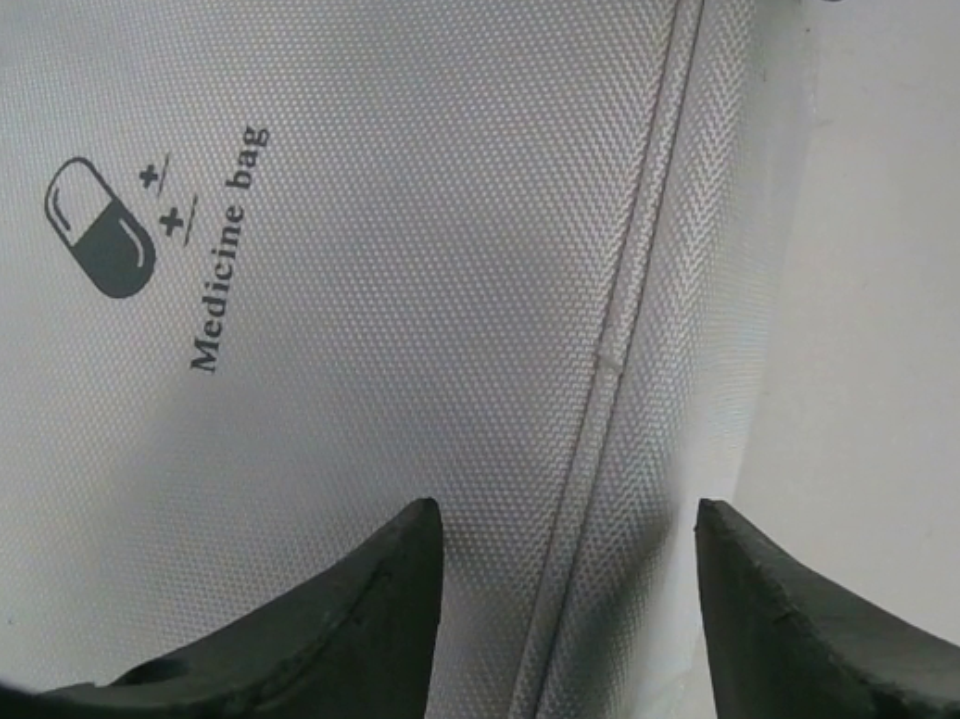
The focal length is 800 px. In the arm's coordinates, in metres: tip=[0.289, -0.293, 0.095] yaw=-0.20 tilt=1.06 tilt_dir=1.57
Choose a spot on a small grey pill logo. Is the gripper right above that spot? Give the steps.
Small grey pill logo: at (102, 234)
Where the gripper would land: (569, 520)
Gap right in the picture ~ -0.113 m
Gap up in the picture ~ 0.069 m
Picture right, in the arm's axes = (cos(yaw), sin(yaw)) = (cos(-0.20), sin(-0.20)) = (0.980, -0.199)
Picture up, in the arm's axes = (-sin(yaw), cos(yaw)) = (0.199, 0.980)
Move = gap right * picture right + gap up * picture up = -0.113 * (0.980, -0.199) + 0.069 * (0.199, 0.980) = (-0.097, 0.090) m
New position = tip + move = (0.289, -0.293) + (-0.097, 0.090) = (0.192, -0.203) m
Length of the move = sqrt((-0.097)**2 + 0.090**2) = 0.132 m
Lined up (within 0.02 m)? 0.132 >= 0.02, so no
